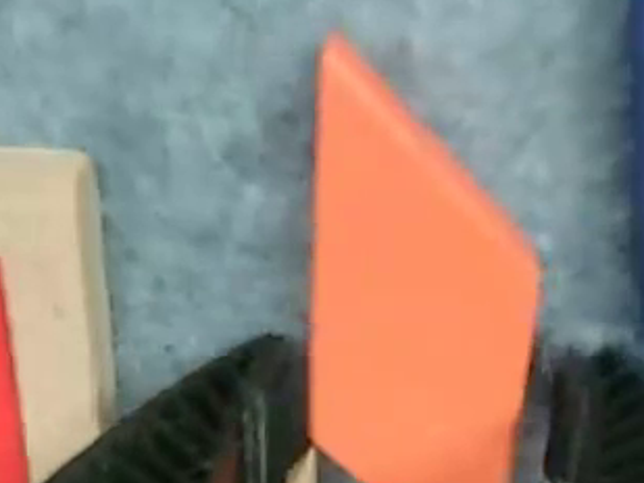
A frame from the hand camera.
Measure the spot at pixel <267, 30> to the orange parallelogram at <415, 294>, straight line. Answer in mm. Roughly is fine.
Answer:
34 mm
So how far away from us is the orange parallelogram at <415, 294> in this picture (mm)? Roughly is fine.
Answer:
105 mm
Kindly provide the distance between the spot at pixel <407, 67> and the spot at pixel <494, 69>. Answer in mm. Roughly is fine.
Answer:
10 mm
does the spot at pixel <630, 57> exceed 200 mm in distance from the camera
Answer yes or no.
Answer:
No
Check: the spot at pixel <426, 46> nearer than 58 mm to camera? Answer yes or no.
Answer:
No
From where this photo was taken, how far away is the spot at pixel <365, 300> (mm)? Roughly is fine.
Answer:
106 mm
